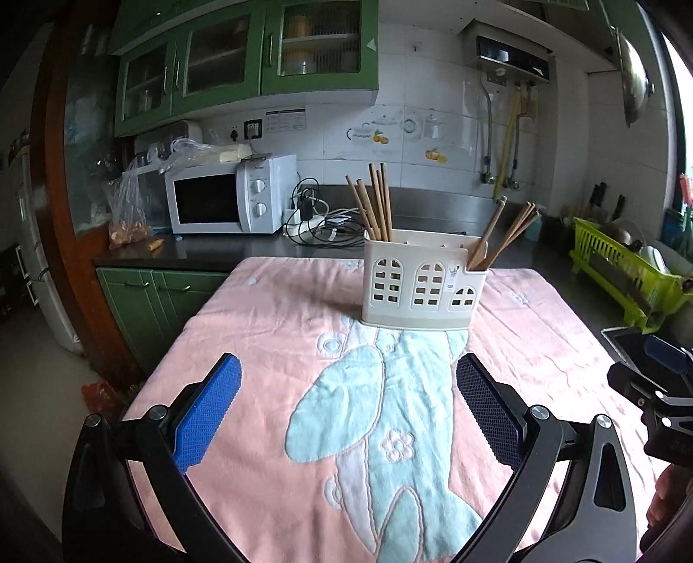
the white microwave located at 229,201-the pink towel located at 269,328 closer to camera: The pink towel.
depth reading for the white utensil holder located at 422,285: 15.1 inches.
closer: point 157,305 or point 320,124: Point 157,305.
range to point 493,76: 30.8 inches.
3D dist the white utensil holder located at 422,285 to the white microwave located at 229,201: 27.2 inches.
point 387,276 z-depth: 15.1 inches.
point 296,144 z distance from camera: 40.0 inches.
